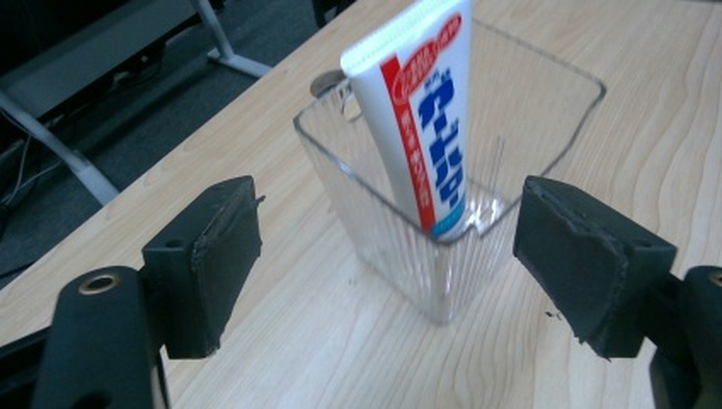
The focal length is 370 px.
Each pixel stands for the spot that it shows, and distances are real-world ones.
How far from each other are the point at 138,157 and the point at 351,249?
4.543ft

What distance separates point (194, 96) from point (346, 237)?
1516mm

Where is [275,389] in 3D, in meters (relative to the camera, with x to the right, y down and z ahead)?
(-0.049, 0.106, 0.211)

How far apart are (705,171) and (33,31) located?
1.687m

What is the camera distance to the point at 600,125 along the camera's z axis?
0.925 feet

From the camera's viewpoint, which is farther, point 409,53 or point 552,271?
point 409,53

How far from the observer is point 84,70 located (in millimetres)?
1273

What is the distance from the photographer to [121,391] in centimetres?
4.6

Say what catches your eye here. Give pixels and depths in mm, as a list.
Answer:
- cup (401, 230): 147 mm
- tube (426, 120): 153 mm

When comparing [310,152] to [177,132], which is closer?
[310,152]

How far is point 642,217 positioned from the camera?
9.14 inches

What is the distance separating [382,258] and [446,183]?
5.4 cm

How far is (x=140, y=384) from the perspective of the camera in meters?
0.047

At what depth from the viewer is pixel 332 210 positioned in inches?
11.02

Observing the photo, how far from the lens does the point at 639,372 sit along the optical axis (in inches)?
7.27

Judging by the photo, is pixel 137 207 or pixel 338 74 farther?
pixel 338 74

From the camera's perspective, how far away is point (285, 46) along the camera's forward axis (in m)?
1.677

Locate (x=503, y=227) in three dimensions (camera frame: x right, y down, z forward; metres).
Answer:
(0.063, 0.010, 0.163)
